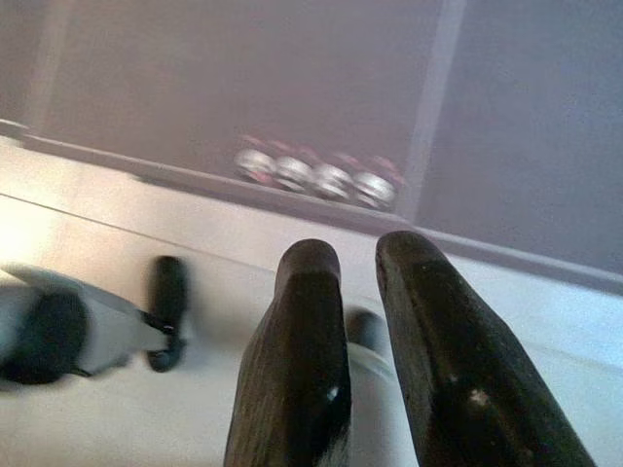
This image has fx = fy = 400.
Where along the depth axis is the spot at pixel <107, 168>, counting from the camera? ~699 mm
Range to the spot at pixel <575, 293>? ~559 mm
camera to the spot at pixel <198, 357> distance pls ~671 mm
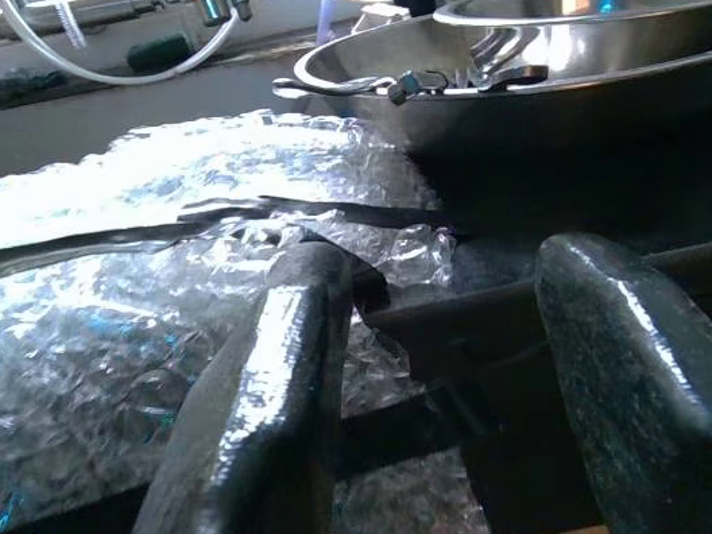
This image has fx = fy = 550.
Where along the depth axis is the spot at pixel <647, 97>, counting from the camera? ~162 mm
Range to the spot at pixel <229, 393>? ~61 mm
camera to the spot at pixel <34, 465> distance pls ~114 mm
